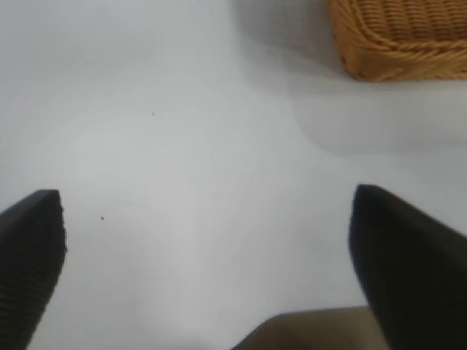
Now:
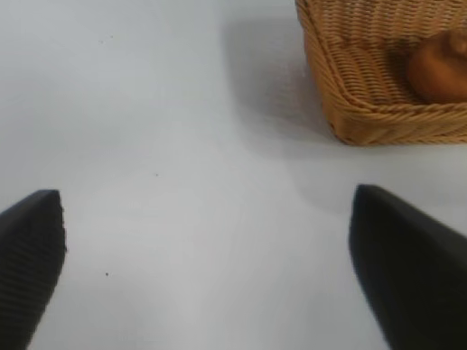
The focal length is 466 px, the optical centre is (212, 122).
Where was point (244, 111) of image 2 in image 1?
[248, 40]
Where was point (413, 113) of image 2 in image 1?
[436, 51]
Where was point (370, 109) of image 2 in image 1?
[390, 47]
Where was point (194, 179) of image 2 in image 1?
[193, 116]
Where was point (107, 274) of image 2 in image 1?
[102, 218]
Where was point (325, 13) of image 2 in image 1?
out of view
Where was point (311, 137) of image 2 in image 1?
[319, 71]
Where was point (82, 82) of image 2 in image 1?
[69, 5]
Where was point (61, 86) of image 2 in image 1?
[46, 9]
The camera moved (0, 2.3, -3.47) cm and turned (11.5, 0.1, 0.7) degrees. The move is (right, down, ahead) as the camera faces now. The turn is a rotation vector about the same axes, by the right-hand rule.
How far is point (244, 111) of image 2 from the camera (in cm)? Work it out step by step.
Same point in image 1: (248, 40)
Lens distortion: small
Corrected for the turn = (248, 40) rotated by (-11.5, -0.1, -0.7) degrees = (246, 134)
Shift in y = 134 - 111 = 23 px
Pixels from centre = 134 - 122 = 12 px
Depth = (focal length * move down - pixels from centre * move ahead) / shift = (466 * 2.3 - 12 * (-3.47)) / 23 = (1071.8 - (-41.64)) / 23 = 1113.44 / 23 = 48.4 cm
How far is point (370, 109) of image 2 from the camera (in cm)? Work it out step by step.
Same point in image 1: (390, 47)
Lens distortion: small
Corrected for the turn = (390, 47) rotated by (-11.5, -0.1, -0.7) degrees = (387, 139)
Shift in y = 139 - 109 = 30 px
Pixels from centre = 139 - 122 = 17 px
Depth = (focal length * move down - pixels from centre * move ahead) / shift = (466 * 2.3 - 17 * (-3.47)) / 30 = (1071.8 - (-58.99)) / 30 = 1130.79 / 30 = 37.7 cm
